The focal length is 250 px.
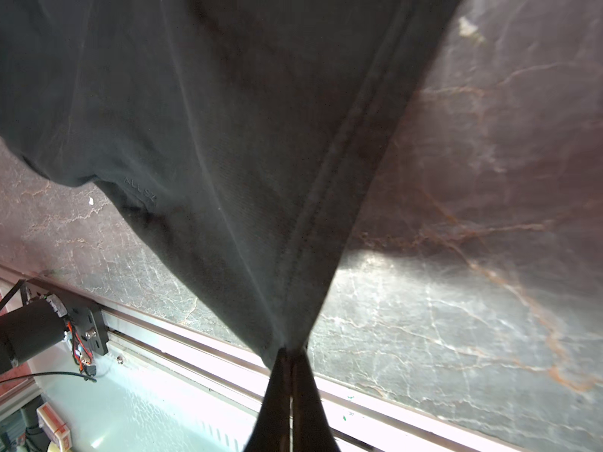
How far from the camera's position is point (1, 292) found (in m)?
0.486

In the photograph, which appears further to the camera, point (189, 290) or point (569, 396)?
point (189, 290)

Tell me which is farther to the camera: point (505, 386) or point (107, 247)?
point (107, 247)

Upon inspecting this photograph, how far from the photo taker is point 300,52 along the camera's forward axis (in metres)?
0.113

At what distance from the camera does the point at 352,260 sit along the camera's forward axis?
15.0 cm

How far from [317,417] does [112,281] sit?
30.7 centimetres

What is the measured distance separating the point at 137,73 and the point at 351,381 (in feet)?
0.751

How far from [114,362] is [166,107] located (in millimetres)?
341

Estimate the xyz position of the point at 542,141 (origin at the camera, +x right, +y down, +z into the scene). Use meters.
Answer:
(0.093, -0.031, 0.104)

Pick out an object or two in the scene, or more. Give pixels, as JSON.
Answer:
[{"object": "shorts", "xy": [204, 117]}]

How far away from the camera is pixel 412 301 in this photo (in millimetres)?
143

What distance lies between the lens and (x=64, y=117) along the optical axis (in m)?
0.213

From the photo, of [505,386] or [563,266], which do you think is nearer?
[563,266]

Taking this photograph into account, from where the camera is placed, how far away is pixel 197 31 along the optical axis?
0.373 ft

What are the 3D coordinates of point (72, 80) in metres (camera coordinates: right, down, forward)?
(-0.181, -0.107, 0.187)

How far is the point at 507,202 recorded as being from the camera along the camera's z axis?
0.372ft

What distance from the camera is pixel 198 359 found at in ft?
0.811

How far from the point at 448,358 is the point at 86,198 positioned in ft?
1.103
